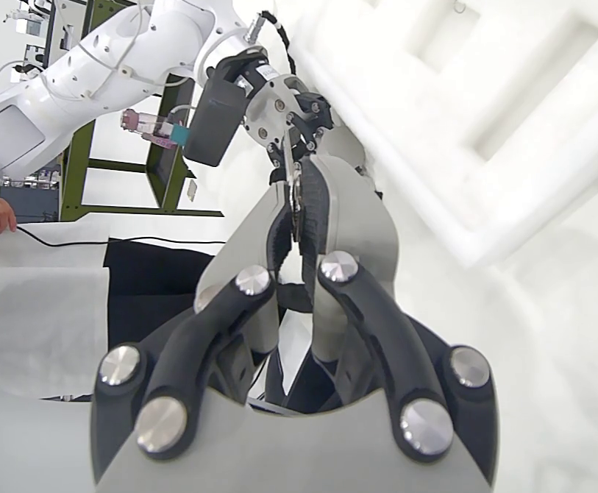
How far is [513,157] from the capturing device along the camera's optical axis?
0.677ft

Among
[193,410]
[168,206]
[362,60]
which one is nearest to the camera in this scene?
[193,410]

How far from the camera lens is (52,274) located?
66.4cm

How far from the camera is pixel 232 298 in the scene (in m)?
0.082

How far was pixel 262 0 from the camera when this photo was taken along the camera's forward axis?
0.465 m

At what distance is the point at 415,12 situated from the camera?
0.247 metres

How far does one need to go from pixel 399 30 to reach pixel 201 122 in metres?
0.179

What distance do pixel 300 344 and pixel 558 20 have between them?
76.0 cm

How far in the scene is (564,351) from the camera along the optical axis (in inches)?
9.01

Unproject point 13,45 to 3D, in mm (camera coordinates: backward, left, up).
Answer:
(-4649, 4255, 2900)

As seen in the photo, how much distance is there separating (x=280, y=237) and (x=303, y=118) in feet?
0.777

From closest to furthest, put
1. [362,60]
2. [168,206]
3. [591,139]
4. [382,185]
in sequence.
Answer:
[591,139]
[362,60]
[382,185]
[168,206]

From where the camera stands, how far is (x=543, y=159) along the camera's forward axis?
0.625 ft

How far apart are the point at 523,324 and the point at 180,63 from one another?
39.7cm

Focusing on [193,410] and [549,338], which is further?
[549,338]

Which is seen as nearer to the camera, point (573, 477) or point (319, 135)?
point (573, 477)

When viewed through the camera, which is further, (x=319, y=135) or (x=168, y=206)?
(x=168, y=206)

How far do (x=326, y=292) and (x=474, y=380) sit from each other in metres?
0.035

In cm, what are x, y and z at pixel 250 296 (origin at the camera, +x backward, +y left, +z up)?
(-8.3, 1.1, -1.1)

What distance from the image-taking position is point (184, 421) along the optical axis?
0.062m

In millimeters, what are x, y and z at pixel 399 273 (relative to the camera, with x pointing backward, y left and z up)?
(-329, -90, -24)

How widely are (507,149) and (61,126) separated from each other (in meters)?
0.478

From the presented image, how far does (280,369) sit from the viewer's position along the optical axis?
2.920ft
